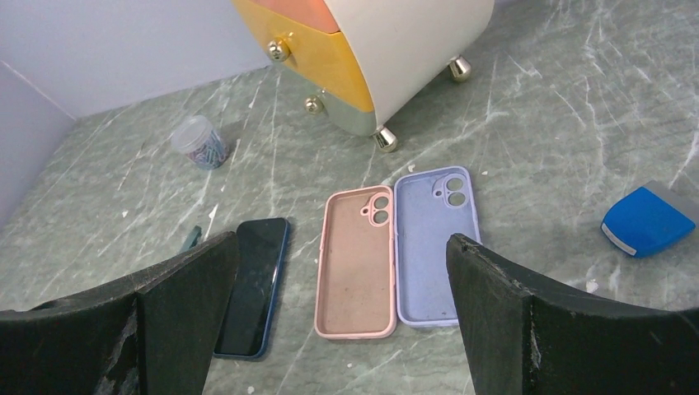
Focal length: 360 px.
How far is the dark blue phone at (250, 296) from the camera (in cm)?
37.3
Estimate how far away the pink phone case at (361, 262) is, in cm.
36.5
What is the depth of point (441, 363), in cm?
27.9
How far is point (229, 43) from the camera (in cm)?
58.4
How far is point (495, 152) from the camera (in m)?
0.360
